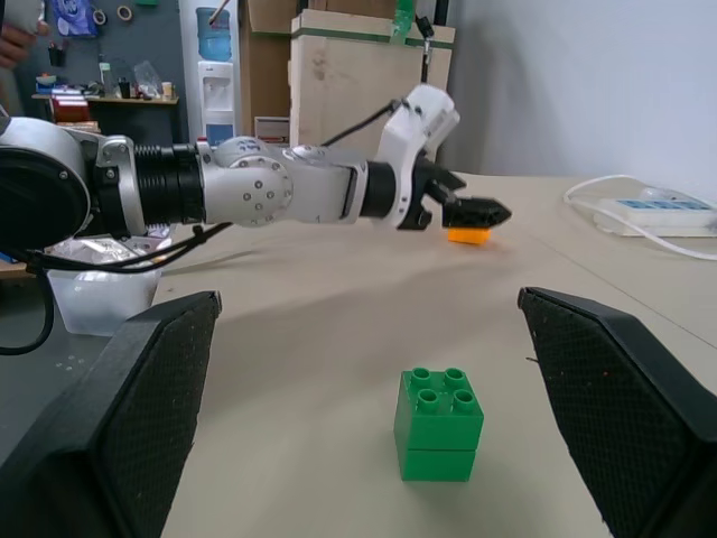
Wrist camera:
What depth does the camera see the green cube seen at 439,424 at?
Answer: 185 millimeters
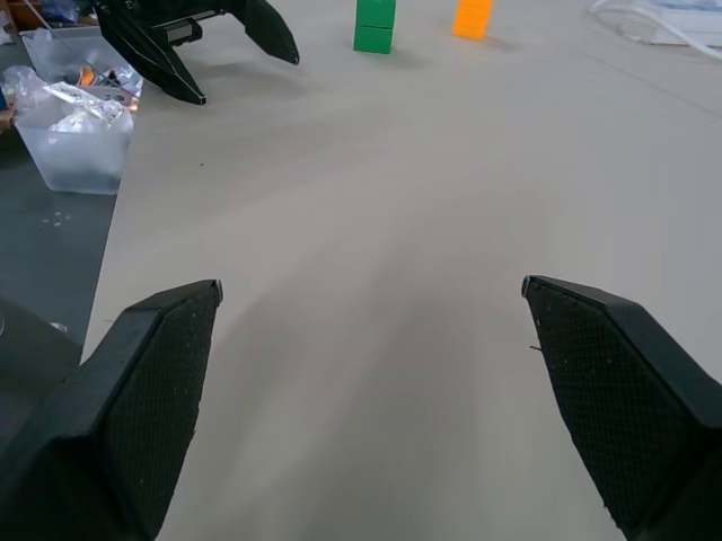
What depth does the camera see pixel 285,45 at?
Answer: 289 millimeters
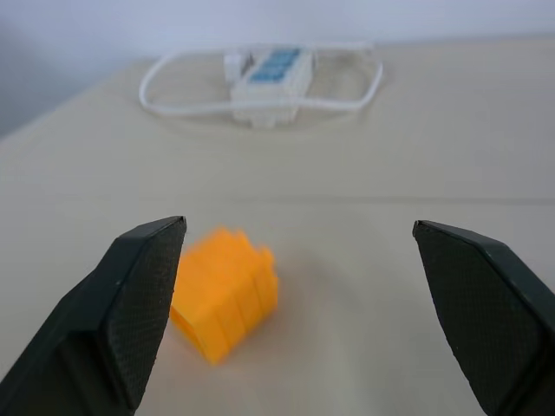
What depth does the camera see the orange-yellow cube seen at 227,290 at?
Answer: 132 millimeters
